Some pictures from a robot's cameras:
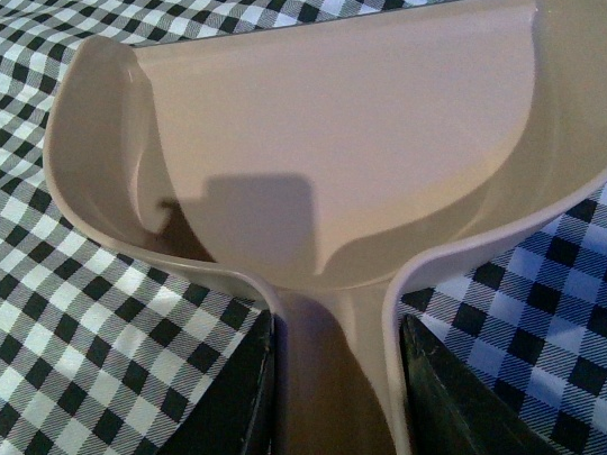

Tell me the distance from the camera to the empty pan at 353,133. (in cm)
Estimated at 17.8 cm.
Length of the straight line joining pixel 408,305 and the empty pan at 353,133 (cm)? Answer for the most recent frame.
About 7.1 cm apart.
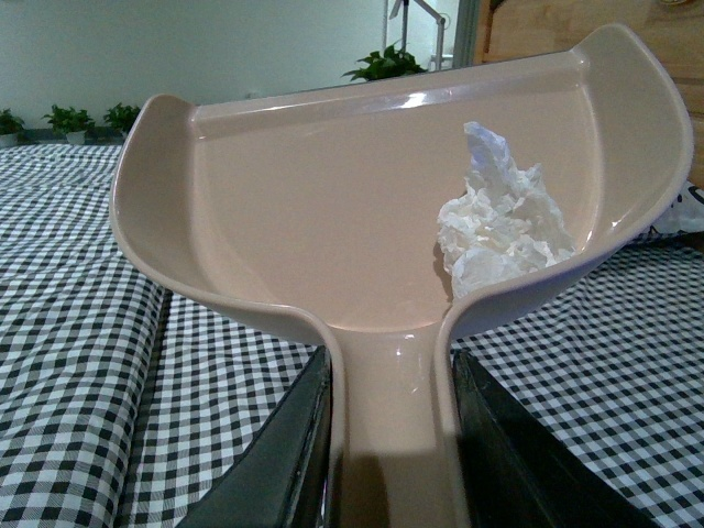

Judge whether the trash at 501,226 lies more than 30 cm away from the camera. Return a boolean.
false
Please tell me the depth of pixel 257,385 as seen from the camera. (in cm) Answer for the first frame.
Close to 7.4 cm.
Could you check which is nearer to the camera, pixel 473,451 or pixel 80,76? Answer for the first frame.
It looks like pixel 473,451 is nearer.
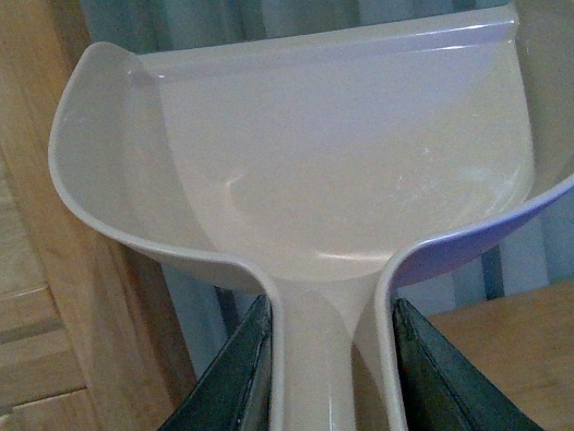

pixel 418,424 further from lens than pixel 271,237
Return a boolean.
false
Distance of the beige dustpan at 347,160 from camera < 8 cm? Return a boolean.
false
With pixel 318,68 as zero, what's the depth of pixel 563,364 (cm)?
35.5 cm farther.
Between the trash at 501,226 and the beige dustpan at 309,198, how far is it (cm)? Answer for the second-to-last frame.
It's about 8.5 cm.
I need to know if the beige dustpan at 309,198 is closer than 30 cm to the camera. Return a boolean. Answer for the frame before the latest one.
true
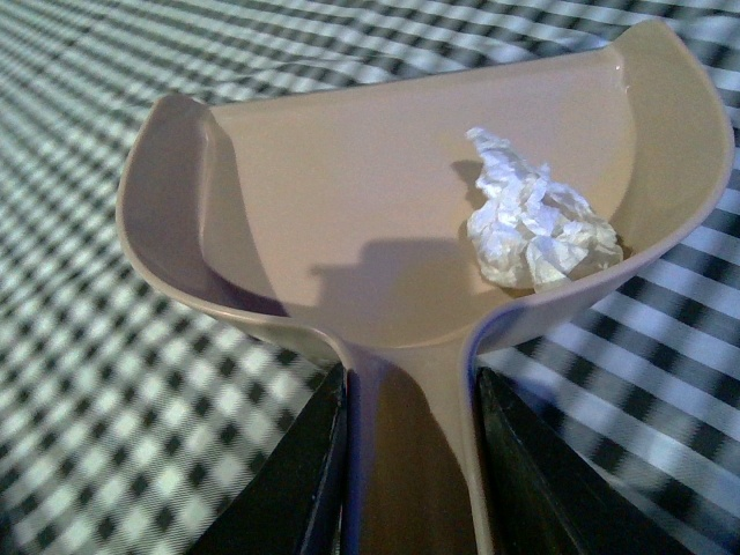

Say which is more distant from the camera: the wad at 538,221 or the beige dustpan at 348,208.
The beige dustpan is the farther one.
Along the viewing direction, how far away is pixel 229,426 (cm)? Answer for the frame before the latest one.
About 6.4 cm.
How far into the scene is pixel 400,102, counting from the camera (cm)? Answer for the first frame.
Close to 17.8 cm.
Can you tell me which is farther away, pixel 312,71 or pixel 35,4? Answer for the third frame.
Pixel 35,4 sits farther back.
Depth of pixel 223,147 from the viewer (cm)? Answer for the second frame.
It's about 21.7 cm away.
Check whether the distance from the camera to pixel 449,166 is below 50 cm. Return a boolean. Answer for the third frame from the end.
true
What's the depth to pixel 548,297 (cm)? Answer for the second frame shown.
I'd say 11.1 cm.
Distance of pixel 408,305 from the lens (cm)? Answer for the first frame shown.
17.4 cm.
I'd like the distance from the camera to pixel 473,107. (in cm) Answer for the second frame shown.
Depth: 20.4 cm.
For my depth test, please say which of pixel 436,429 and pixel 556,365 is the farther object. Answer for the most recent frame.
The more distant is pixel 556,365.
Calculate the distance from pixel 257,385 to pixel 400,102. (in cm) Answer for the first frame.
13.7 cm or so.
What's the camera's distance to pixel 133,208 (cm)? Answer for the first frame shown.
I'd estimate 17.9 cm.
